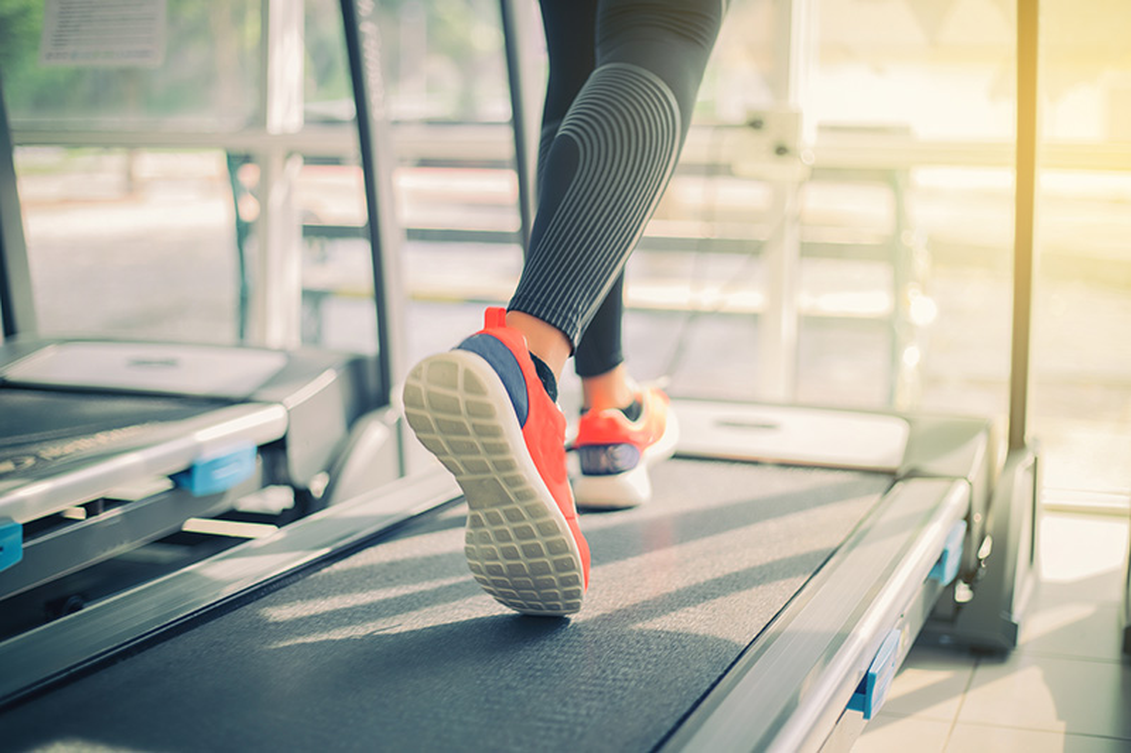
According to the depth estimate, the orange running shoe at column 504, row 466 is 1.2 metres from the camera.
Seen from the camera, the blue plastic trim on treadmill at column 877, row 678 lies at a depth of 1.3 metres.
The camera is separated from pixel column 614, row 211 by 1.2 metres.
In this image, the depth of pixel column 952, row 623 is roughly 1.8 metres.
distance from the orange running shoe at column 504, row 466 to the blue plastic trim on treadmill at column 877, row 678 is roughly 0.4 metres
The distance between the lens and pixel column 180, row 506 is 1.8 metres.
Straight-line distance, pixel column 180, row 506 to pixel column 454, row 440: 0.8 metres.
